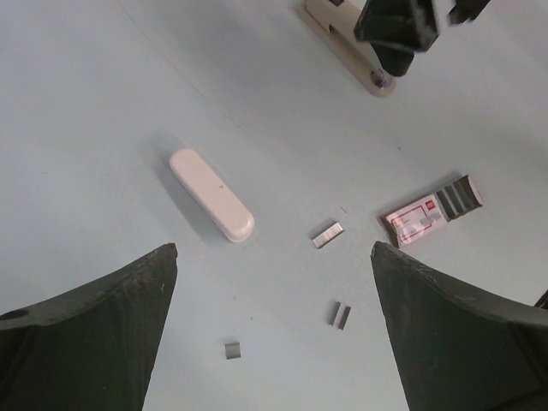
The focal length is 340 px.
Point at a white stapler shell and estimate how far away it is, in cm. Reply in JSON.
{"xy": [211, 193], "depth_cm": 30.3}
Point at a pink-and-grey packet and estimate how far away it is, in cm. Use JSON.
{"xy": [432, 211], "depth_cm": 38.1}
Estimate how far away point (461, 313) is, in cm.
8.1
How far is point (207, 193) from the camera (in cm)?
30.3
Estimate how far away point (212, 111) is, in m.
0.36
